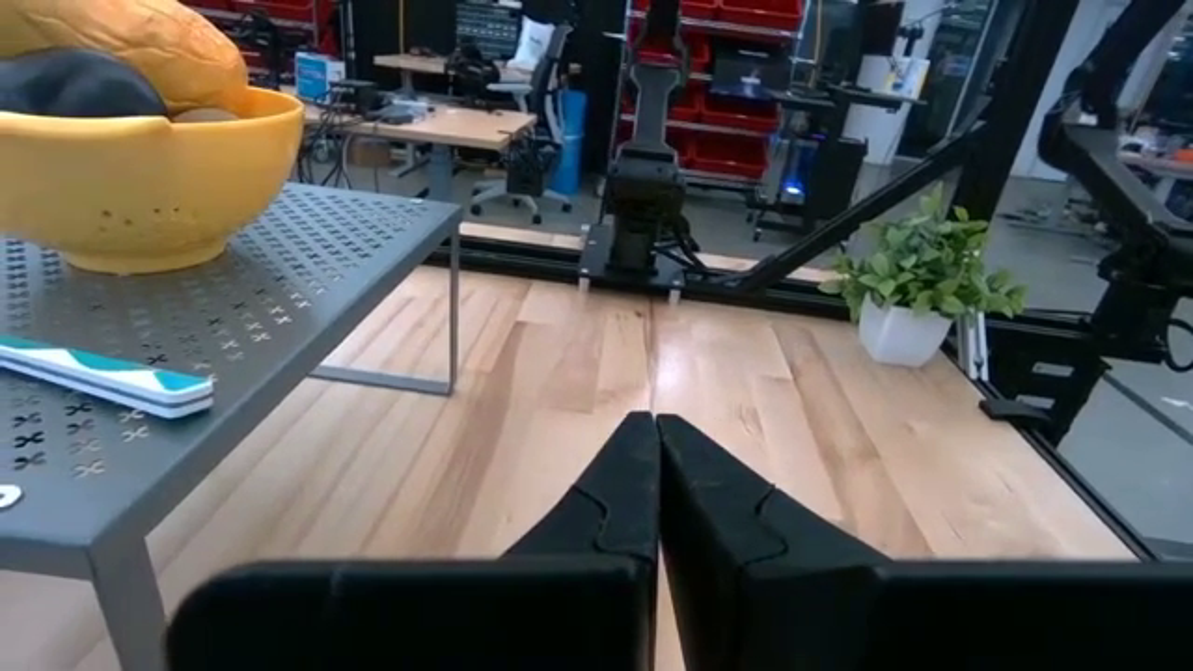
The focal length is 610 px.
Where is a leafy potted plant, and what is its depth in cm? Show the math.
Location: (918, 286)
Edges: (884, 223), (947, 331)
Size in pixels = sqrt((947 - 884)^2 + (331 - 223)^2) = 125 px
Physical size ≈ 12.4 cm
Depth = focal length * physical size / size in pixels = 610 * 12.4 / 125 = 60.5 cm
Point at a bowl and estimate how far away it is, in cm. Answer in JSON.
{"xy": [135, 192], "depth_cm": 22.0}
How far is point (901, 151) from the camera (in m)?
4.21
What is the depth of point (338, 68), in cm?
206.5
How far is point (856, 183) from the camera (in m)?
3.95
